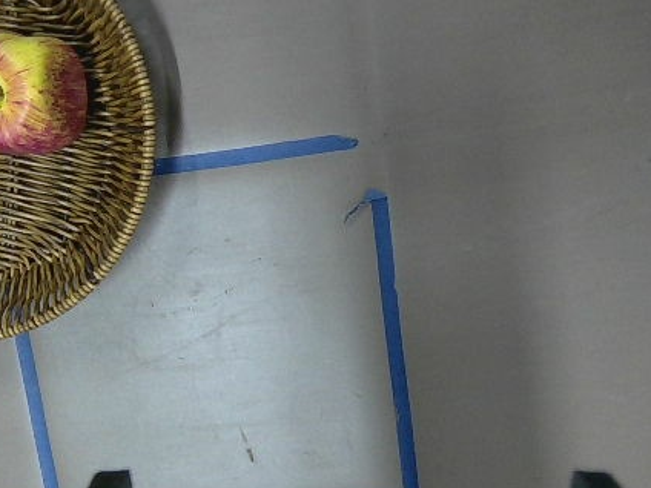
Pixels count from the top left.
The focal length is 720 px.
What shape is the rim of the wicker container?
Round and curved
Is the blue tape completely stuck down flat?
No, one strip has a torn, ragged end that is curling up.
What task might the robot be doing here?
It may be picking up fruit from a basket or placing fruit into it.
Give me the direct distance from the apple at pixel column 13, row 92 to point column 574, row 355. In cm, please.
35.6 centimetres
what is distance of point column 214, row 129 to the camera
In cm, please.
42.6 centimetres
